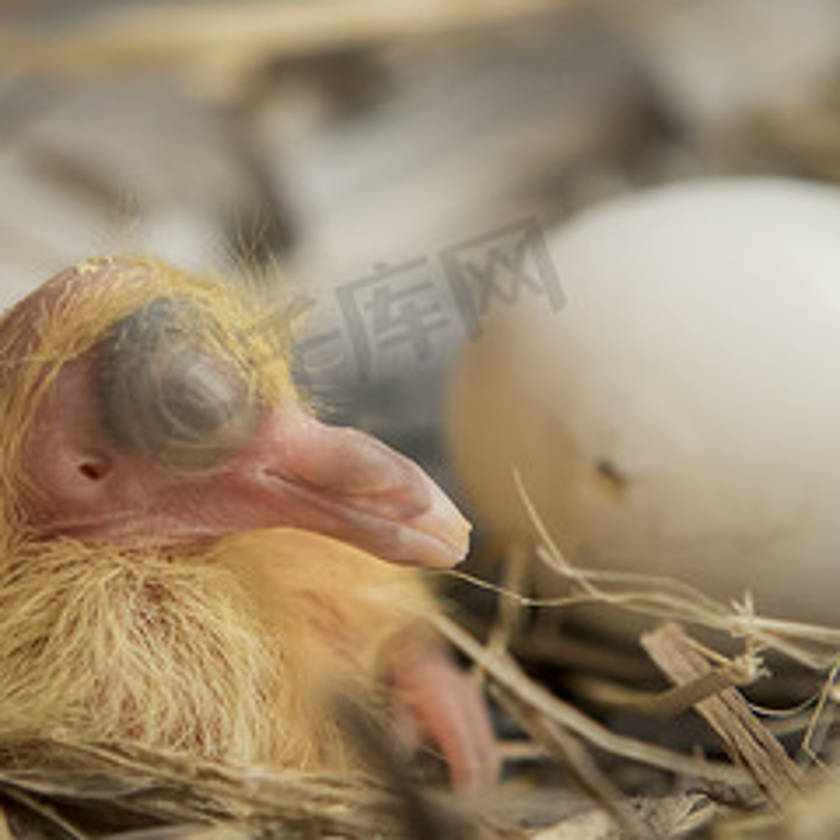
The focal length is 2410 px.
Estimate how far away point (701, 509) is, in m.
0.144
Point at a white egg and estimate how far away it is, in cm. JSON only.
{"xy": [778, 404], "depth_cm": 14.4}
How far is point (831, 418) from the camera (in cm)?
14.4
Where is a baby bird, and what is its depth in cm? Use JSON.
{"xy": [120, 544], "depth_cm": 13.0}
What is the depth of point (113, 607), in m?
0.130
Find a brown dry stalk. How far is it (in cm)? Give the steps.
Pixel: (726, 715)
Edges: (656, 628), (792, 796)
Apparent span = √((792 − 656)² + (796 − 628)²) = 216 px
Real span ≈ 1.2 cm
Depth = focal length × real span ÷ apparent span = 2410 × 1.2 ÷ 216 = 13.4 cm
